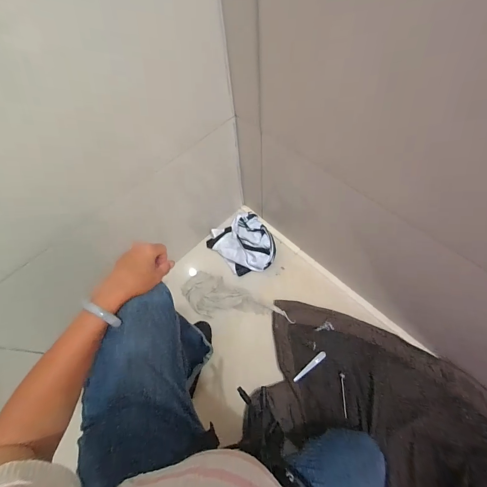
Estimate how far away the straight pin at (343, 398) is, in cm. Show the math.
Edge pixels: (342, 372), (346, 419)
Actual size ≈ 12.8 cm
Apparent size = √((346 - 342)² + (419 - 372)²) = 47 px
Focal length ≈ 270 px
Depth = focal length · actual size / apparent size = 270 · 12.8 / 47 = 73.5 cm
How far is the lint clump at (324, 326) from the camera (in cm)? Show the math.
Edge pixels: (314, 329), (334, 328)
Actual size ≈ 6.1 cm
Apparent size = √((334 - 314)² + (329 - 328)²) = 20 px
Depth = focal length · actual size / apparent size = 270 · 6.1 / 20 = 82.3 cm
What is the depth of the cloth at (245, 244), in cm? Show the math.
Edge pixels: (232, 220), (268, 267)
Actual size ≈ 21.2 cm
Apparent size = √((268 - 232)² + (267 - 220)²) = 59 px
Depth = focal length · actual size / apparent size = 270 · 21.2 / 59 = 97.0 cm
